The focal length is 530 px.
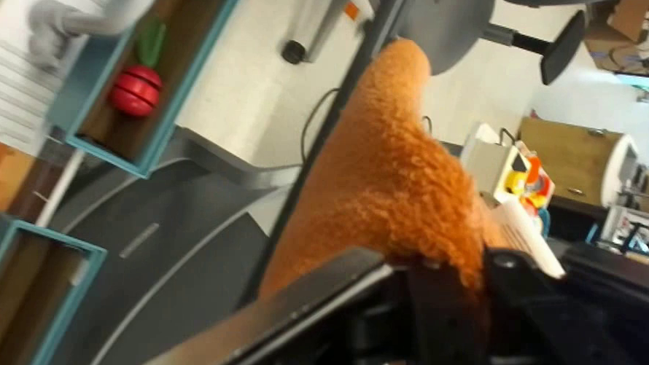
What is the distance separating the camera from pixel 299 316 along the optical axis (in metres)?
0.10

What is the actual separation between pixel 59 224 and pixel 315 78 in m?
1.28

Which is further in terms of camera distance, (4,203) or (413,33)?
(413,33)

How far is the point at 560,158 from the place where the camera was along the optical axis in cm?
276.3

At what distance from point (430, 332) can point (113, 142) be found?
2.133 feet

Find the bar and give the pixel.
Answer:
[358,68]

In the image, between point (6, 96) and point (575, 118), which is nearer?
point (6, 96)

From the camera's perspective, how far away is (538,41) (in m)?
1.48

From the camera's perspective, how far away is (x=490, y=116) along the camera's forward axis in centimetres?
273.8

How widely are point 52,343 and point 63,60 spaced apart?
333 mm

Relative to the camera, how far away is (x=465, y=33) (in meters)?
1.48

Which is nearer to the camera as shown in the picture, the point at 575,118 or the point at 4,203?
the point at 4,203

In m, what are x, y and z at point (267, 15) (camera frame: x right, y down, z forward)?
(-0.171, -0.504, 1.631)

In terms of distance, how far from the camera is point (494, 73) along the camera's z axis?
2.67 m

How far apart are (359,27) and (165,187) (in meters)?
1.28

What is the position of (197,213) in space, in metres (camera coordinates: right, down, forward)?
(-0.194, 0.047, 0.834)

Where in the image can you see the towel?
(394, 178)

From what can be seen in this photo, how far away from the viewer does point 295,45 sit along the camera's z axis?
1.72 m

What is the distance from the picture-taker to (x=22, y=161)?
681 mm
